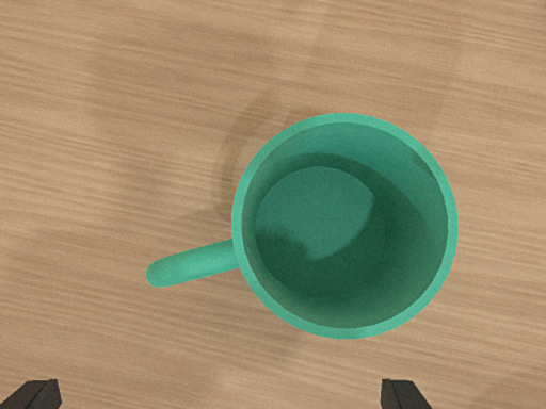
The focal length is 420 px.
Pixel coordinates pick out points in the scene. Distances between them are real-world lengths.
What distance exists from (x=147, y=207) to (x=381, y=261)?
11.3cm

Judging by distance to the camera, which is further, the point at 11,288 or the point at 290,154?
the point at 11,288

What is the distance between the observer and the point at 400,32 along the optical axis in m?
0.21

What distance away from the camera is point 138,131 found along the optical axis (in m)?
0.21

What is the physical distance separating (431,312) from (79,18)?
22.5cm

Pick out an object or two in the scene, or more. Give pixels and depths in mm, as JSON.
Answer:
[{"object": "mug", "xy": [335, 228], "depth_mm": 199}]

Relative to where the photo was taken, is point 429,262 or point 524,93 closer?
point 429,262

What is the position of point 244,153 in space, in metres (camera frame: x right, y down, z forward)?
(-0.014, -0.025, 0.207)

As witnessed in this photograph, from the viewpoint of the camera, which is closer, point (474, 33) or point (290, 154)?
point (290, 154)

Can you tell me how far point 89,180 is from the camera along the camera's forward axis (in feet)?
0.68

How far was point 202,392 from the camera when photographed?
19.7cm

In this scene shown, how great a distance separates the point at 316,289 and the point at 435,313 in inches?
2.26

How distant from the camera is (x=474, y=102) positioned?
20.8 centimetres

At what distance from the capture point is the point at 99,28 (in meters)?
0.21

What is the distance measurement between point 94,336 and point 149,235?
0.05 meters

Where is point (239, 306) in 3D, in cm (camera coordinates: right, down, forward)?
(-1.6, 4.8, 20.0)

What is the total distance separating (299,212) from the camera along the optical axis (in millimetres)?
200

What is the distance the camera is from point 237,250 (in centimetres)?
12.5
